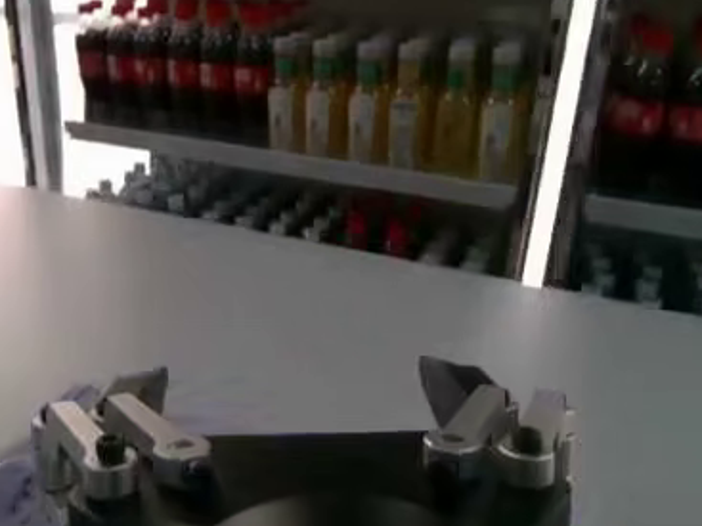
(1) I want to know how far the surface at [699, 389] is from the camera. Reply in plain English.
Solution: The surface at [699, 389] is at a depth of 0.348 metres.
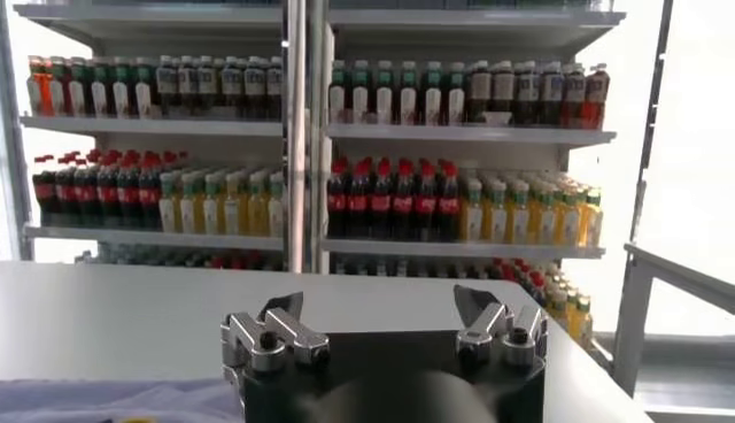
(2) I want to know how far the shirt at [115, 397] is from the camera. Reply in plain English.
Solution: The shirt at [115, 397] is at a depth of 0.359 metres.
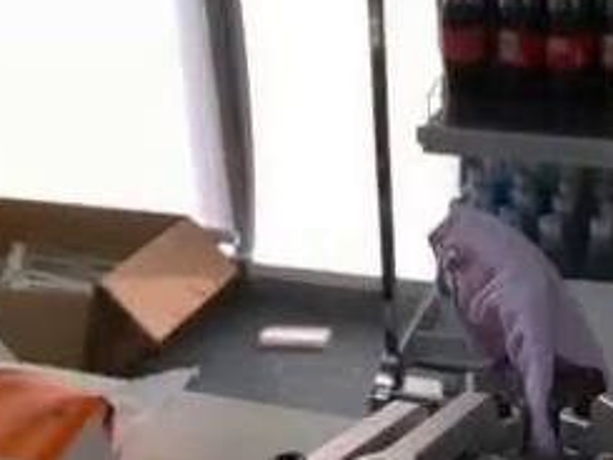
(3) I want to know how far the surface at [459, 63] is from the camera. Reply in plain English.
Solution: The surface at [459, 63] is at a depth of 1.107 metres.
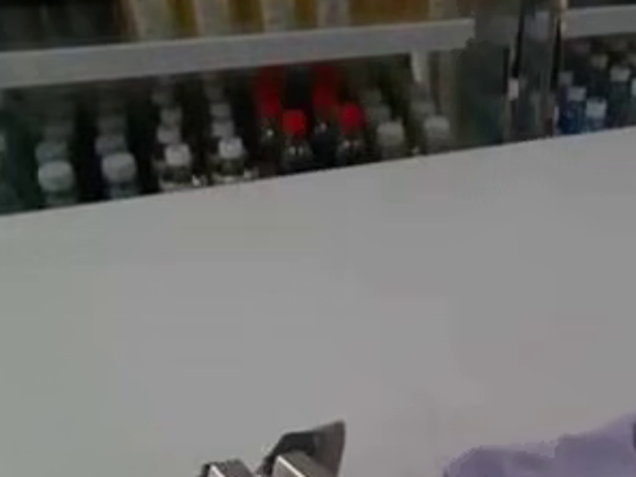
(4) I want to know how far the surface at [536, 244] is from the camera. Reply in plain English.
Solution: The surface at [536, 244] is at a depth of 0.361 metres.
